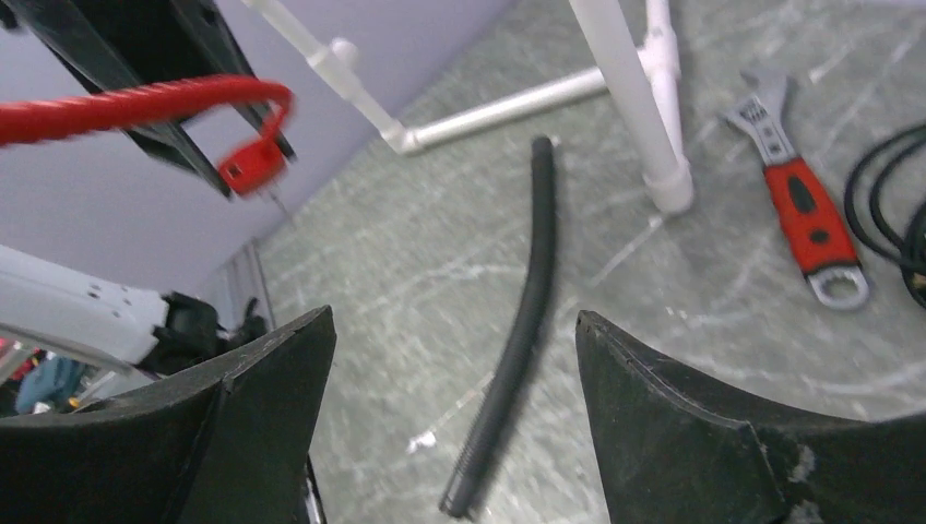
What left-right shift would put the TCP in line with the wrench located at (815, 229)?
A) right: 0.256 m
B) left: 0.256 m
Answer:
A) right: 0.256 m
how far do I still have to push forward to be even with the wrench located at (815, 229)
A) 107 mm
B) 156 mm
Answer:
B) 156 mm
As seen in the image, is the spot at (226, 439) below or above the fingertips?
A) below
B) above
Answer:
A) below
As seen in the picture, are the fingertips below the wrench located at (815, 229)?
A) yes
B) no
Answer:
A) yes
